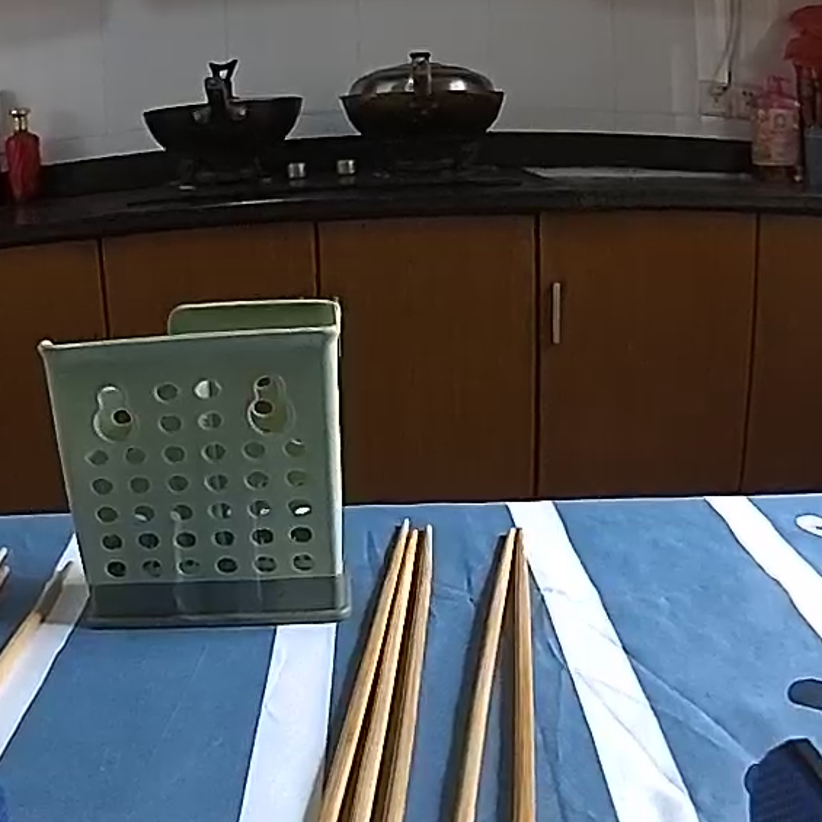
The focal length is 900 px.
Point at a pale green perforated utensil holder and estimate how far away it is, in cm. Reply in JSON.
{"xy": [213, 472], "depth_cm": 40.5}
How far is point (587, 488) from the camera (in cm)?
168.8
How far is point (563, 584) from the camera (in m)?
0.467
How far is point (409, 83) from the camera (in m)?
1.586
